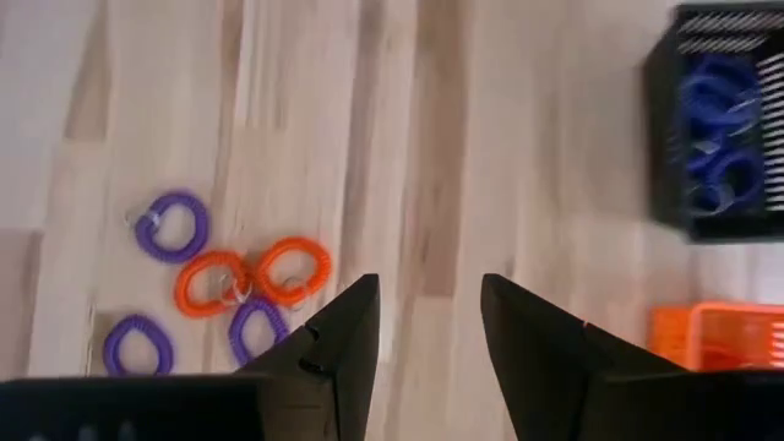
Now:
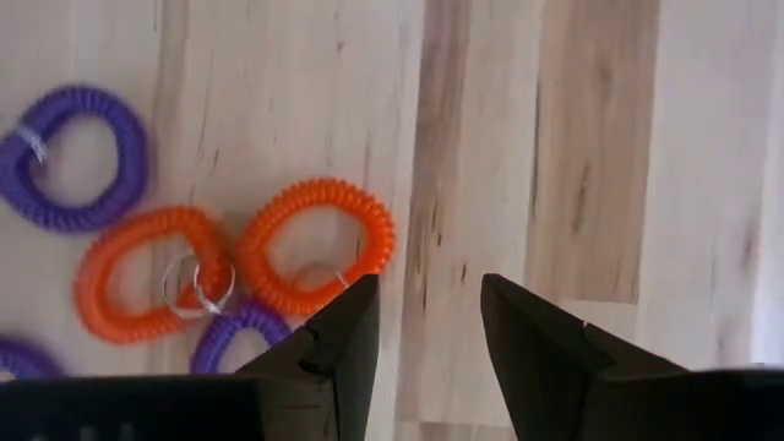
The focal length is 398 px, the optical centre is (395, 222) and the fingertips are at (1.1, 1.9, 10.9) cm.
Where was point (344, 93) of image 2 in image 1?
[307, 195]
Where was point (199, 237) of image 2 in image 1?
[234, 265]
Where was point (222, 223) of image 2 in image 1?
[245, 258]
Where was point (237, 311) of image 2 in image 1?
[252, 302]
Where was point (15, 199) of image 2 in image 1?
[144, 246]
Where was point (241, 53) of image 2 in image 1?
[256, 175]
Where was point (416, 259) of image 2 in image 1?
[342, 276]
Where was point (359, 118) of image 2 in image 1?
[314, 207]
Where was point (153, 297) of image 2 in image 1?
[211, 294]
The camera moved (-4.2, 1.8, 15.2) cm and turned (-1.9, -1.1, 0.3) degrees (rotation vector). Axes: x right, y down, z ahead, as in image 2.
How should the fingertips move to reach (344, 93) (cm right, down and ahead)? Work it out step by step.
Match in image 1: (307, 195)
Lens distortion: small
Without the rotation = (307, 195) rotated by (1.9, 1.1, -0.3) degrees = (315, 182)
Disparity in y = 182 - 93 = 89 px
Pixels from centre = 182 - 222 = -40 px
Depth = (focal length * move down - pixels from centre * move ahead) / disparity = (398 * 1.8 - (-40) * 15.2) / 89 = (716.4 - (-608)) / 89 = 1324.4 / 89 = 14.9 cm
Right of the camera = (x - centre x) * depth / focal length = (344 - 395) * 14.9 / 398 = -1.9 cm
Down from the camera = (y - centre y) * depth / focal length = (93 - 222) * 14.9 / 398 = -4.8 cm
Offset = (right, down, depth) - fingertips = (-1.9, -4.8, 14.9) - (1.1, 1.9, 10.9) = (-3.0, -6.7, 4.0) cm
Between the fingers? no
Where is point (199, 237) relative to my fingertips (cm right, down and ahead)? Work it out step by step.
Match in image 1: (234, 265)
Lens distortion: small
Without the rotation = (234, 265) rotated by (1.9, 1.1, -0.3) degrees = (243, 252)
Disparity in x = 243 - 199 = 44 px
Pixels from centre = 243 - 395 = -152 px
Depth = (focal length * move right - pixels from centre * move ahead) / disparity = (398 * (-4.2) - (-152) * 15.2) / 44 = (-1671.6 - (-2310.4)) / 44 = 638.8 / 44 = 14.5 cm
Right of the camera = (x - centre x) * depth / focal length = (199 - 395) * 14.5 / 398 = -7.1 cm
Down from the camera = (y - centre y) * depth / focal length = (237 - 222) * 14.5 / 398 = 0.5 cm
Offset = (right, down, depth) - fingertips = (-7.1, 0.5, 14.5) - (1.1, 1.9, 10.9) = (-8.2, -1.4, 3.6) cm
Between the fingers? no
